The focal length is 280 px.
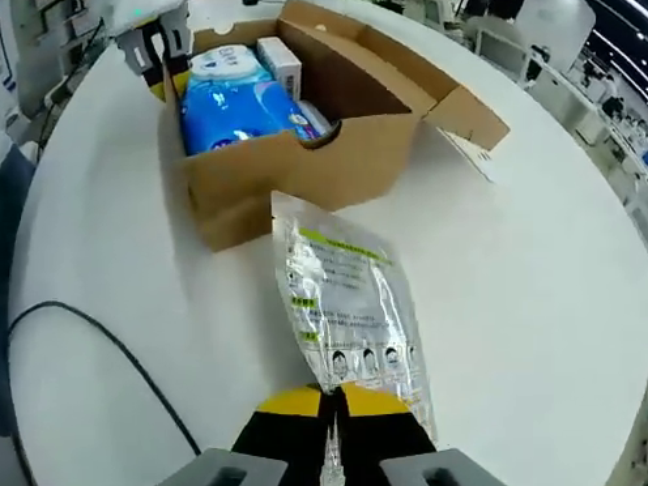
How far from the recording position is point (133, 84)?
1.104 ft

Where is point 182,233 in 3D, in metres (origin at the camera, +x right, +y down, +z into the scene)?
(-0.113, -0.009, 0.200)

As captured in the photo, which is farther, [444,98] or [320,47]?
[320,47]

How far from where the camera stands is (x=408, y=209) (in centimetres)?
24.1

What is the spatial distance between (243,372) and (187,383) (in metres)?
0.039

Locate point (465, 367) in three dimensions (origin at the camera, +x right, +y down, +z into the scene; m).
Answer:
(0.106, 0.091, 0.170)

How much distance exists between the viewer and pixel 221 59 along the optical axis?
249 mm

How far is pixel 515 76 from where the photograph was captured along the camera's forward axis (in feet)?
4.967

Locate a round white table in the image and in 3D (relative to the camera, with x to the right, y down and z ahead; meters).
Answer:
(538,284), at (0.223, 0.038, 0.220)

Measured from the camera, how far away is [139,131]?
0.868ft

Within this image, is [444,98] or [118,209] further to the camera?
[118,209]

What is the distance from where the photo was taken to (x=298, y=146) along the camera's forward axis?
0.487ft

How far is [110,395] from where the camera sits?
0.413ft

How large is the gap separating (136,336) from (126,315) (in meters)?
0.019

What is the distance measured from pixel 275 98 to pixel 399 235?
0.514 feet

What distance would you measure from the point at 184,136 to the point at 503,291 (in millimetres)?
302

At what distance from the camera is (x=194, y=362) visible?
15.2 cm

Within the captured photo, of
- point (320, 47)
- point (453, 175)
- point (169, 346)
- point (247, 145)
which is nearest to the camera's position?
point (247, 145)
